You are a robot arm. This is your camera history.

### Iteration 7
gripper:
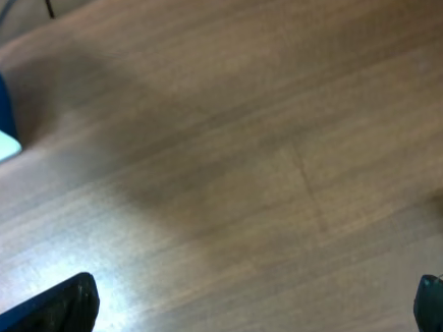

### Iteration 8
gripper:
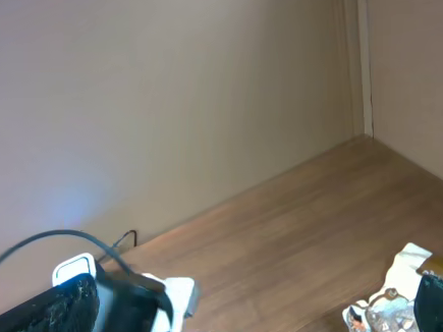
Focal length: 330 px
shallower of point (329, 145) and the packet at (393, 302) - the packet at (393, 302)
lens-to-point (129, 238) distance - 82.8 centimetres
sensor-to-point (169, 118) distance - 71.4 centimetres
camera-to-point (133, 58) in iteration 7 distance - 39.9 centimetres
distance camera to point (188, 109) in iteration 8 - 71.9 centimetres
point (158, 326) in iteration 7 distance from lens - 31.1 centimetres
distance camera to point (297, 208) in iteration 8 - 76.0 centimetres
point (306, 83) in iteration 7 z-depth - 33.4 centimetres
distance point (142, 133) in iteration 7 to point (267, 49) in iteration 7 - 16.4 centimetres
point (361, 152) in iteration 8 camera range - 83.7 centimetres
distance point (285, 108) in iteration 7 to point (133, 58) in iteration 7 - 19.3 centimetres
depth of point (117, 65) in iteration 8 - 63.4 centimetres
